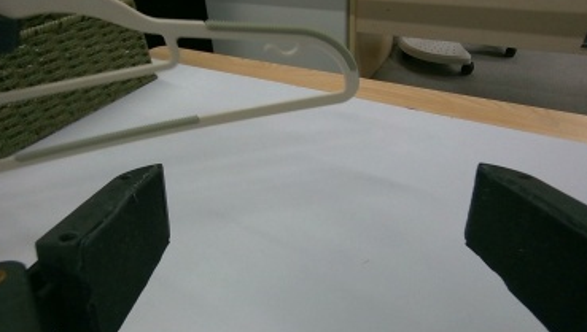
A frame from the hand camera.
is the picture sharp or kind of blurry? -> it's a bit soft and grainy, but the main things are still easy to make out.
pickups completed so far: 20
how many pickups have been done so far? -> 20 pickups
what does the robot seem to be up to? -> it might be getting ready to handle the clothes hanger, though nothing is between its fingers yet.
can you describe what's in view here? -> two dark gripper fingers reach in over a white surface with a wooden edge. a pale plastic hanger with grey strips stretches in from the upper left, in front of something woven and greenish. past the edge there's a grey floor with what looks like the base of a chair on wheels.
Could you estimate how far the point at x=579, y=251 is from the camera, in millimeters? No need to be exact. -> approx. 67 mm
